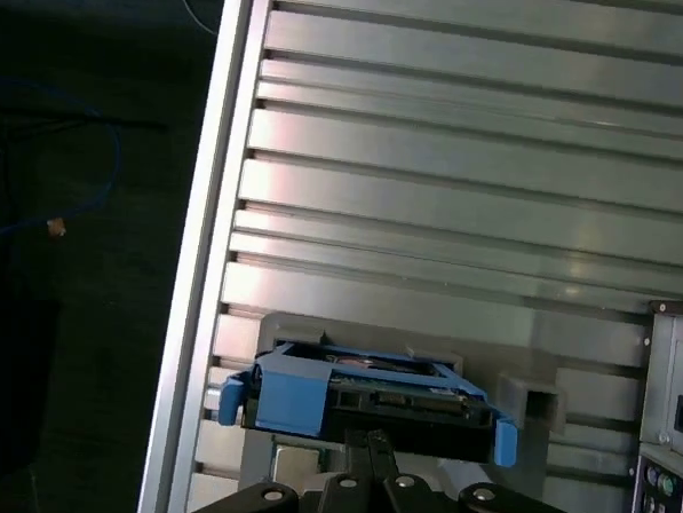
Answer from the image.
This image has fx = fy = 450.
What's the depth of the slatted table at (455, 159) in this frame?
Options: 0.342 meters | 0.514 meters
0.342 meters
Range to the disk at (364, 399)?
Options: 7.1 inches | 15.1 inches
7.1 inches
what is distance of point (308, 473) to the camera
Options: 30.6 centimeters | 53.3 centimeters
30.6 centimeters
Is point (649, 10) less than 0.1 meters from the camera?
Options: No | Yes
No
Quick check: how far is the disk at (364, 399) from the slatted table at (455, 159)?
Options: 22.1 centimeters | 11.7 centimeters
22.1 centimeters
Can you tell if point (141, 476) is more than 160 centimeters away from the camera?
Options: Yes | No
No
